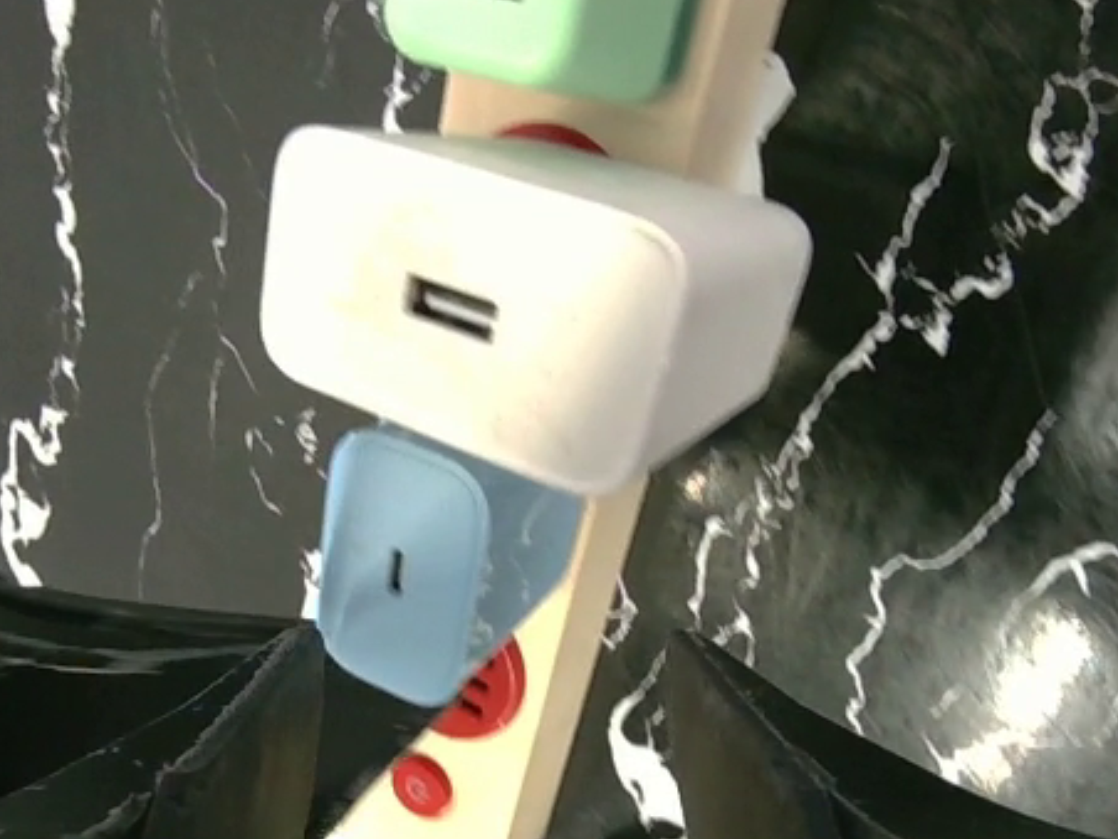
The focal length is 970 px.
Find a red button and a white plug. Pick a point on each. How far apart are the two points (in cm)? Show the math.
Red button: at (424, 790), depth ≈ 22.0 cm
White plug: at (555, 310), depth ≈ 10.5 cm
Offset in the image plane ≈ 8.6 cm
Depth offset = 22.0 − 10.5 = 11.5 cm
Distance = √(offset in the image plane² + depth offset²) = √(8.6² + 11.5²) = 14.4 cm
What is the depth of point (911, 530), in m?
0.18
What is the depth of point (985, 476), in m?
0.17
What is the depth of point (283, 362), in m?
0.12
